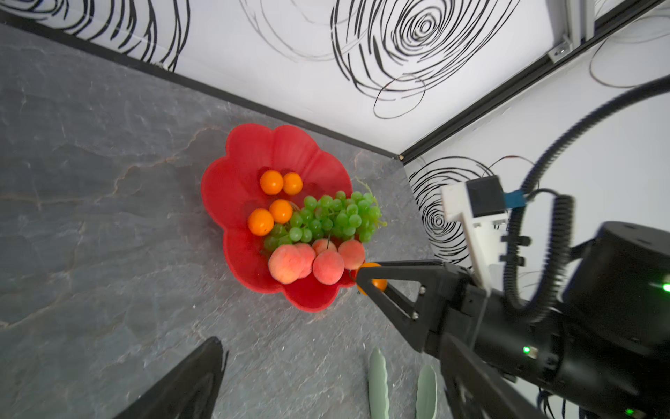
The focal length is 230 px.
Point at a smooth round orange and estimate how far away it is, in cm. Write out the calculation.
Pixel: (261, 221)
Edges: (253, 233), (268, 211)
Apparent size = sqrt((268 - 253)**2 + (233 - 211)**2) = 27 px
True size ~ 3.3 cm
Depth = focal length * true size / apparent size = 230 * 3.3 / 27 = 28.1 cm
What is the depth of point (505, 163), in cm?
57.2
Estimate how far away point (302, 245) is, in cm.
31.7
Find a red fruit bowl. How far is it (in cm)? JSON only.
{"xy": [284, 150], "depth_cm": 36.7}
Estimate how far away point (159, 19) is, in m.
0.30
